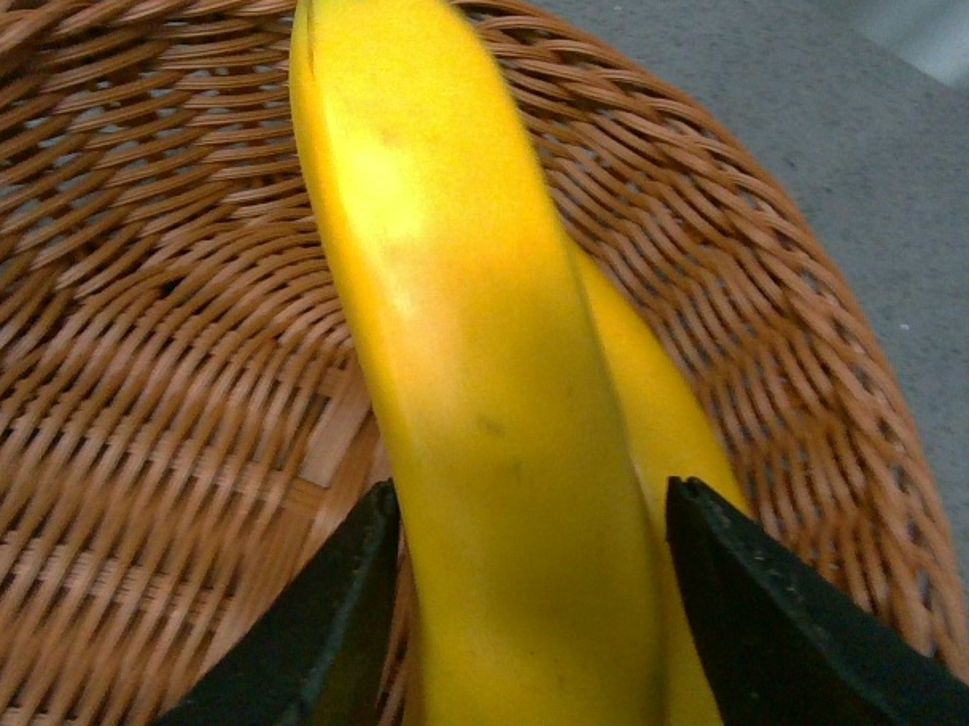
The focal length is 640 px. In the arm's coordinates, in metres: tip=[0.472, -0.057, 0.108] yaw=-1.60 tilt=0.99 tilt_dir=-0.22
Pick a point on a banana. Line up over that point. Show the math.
Banana: at (474, 360)
Where the gripper would land: (510, 493)
Gap right in the picture ≈ -0.013 m
Gap up in the picture ≈ 0.012 m
Picture right, in the arm's axes = (cos(yaw), sin(yaw)) = (cos(-1.60), sin(-1.60)) = (-0.029, -1.000)
Picture up, in the arm's axes = (-sin(yaw), cos(yaw)) = (1.000, -0.029)
Move = gap right · picture right + gap up · picture up = -0.013 · (-0.029, -1.000) + 0.012 · (1.000, -0.029) = (0.012, 0.013) m
Target = tip + move = (0.472, -0.057) + (0.012, 0.013) = (0.484, -0.044) m
Distance to move = √(0.012² + 0.013²) = 0.018 m
Lined up already (within 0.02 m)? 0.018 < 0.02, so yes
